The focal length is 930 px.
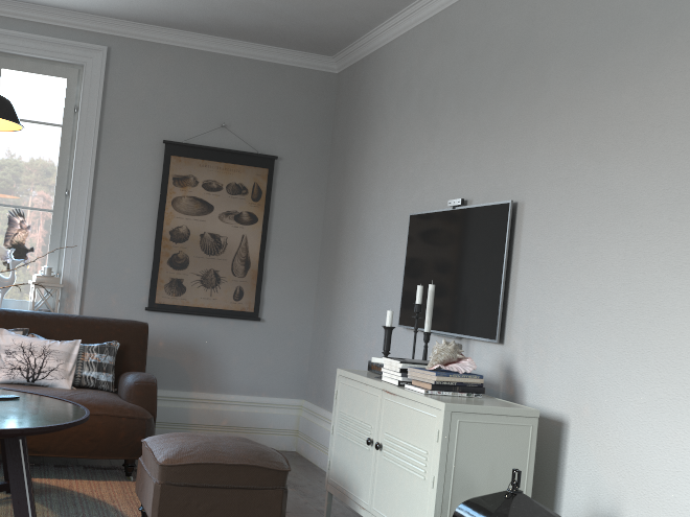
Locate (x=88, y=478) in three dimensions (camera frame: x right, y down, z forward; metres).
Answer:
(-1.34, 1.15, 4.73)

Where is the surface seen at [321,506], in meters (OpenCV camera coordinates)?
(-0.12, 1.29, 4.80)

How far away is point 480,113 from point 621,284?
142 centimetres

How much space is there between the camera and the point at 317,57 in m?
6.42

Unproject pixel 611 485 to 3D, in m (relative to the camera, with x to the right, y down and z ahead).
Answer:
(0.90, 0.77, 3.21)

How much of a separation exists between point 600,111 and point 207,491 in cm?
207

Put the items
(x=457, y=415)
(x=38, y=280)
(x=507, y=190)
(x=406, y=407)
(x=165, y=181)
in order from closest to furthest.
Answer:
1. (x=457, y=415)
2. (x=406, y=407)
3. (x=507, y=190)
4. (x=38, y=280)
5. (x=165, y=181)

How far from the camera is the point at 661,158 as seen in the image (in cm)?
316

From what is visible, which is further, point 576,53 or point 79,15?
point 79,15

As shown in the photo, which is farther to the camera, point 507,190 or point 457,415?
point 507,190

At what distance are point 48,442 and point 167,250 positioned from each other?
72.0 inches

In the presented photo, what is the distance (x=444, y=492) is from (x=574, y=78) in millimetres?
1675

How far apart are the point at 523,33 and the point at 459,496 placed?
2037 millimetres

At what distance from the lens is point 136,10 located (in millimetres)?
5729

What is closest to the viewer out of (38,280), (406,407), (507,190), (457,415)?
(457,415)

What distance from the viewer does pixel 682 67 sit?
123 inches

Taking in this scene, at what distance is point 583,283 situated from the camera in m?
3.49

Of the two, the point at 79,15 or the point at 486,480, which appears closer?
the point at 486,480

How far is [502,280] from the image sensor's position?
13.0 ft

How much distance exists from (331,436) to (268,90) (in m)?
2.88

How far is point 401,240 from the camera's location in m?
5.14

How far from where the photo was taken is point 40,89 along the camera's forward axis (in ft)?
19.3

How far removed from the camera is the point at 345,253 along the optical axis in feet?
19.6
